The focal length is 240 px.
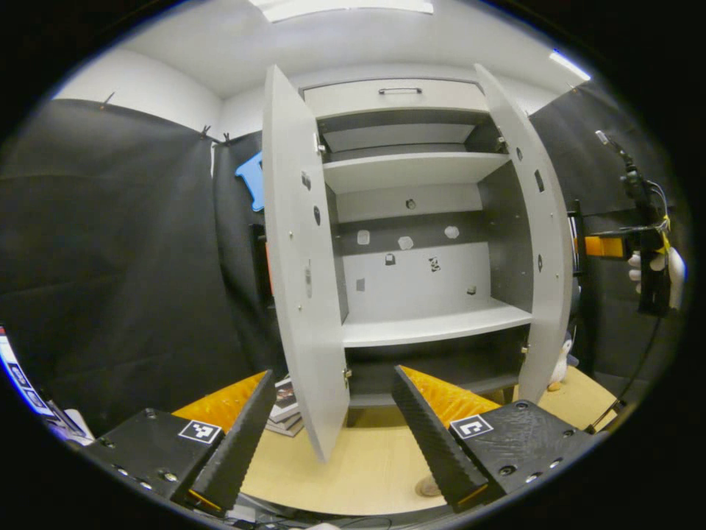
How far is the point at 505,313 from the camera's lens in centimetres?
50.5

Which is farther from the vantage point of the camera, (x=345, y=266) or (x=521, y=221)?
(x=345, y=266)

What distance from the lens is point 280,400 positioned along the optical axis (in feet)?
1.827

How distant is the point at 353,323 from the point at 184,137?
3.648 ft

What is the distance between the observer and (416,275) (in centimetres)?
72.7

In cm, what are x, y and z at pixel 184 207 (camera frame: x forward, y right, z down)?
(74.6, -67.6, -27.2)

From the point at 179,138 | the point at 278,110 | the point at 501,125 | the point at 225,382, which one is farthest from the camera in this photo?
the point at 225,382

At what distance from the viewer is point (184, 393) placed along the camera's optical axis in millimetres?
631

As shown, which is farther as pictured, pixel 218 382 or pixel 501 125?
pixel 218 382

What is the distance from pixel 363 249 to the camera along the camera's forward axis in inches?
28.92

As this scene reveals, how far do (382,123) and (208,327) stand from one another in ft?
3.409

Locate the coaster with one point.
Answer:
(427, 486)

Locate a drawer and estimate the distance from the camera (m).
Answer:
[398,96], 0.421 m

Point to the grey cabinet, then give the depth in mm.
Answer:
(423,221), 714 mm

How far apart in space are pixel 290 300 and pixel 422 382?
0.526ft

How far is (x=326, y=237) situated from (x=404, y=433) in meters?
0.593

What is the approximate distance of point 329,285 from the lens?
40.9 cm

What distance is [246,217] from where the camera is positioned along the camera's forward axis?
3.169 feet

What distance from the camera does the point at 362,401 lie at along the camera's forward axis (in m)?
0.482

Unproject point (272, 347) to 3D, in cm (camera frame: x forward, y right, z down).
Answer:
(99.7, -37.4, 44.3)
